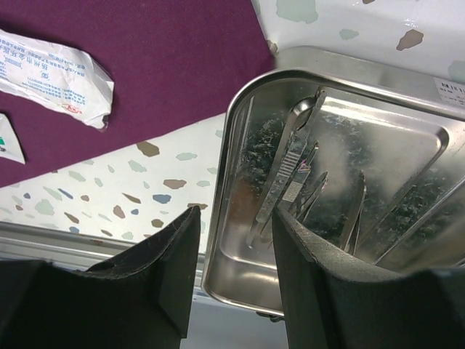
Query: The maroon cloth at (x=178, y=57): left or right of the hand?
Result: left
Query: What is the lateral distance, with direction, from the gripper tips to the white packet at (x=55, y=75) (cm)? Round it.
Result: left 11
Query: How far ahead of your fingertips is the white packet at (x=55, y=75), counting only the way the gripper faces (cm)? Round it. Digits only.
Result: 7
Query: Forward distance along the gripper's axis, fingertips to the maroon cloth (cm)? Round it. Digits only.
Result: 7
